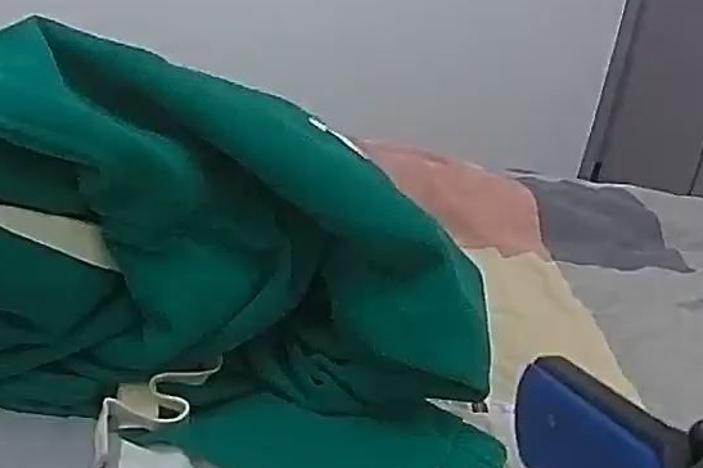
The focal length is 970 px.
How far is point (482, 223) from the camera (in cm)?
87.6
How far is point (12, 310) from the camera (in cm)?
54.0
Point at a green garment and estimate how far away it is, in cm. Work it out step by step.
Location: (257, 253)
Opposite edges: (128, 382), (224, 79)
Size in the image = √((224 − 128)² + (382 − 79)²) = 318 px
Real size ≈ 19.0 cm
Distance from the camera = focal length × real size ÷ size in the image = 970 × 19.0 ÷ 318 = 58.0 cm
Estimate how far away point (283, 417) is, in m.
0.575
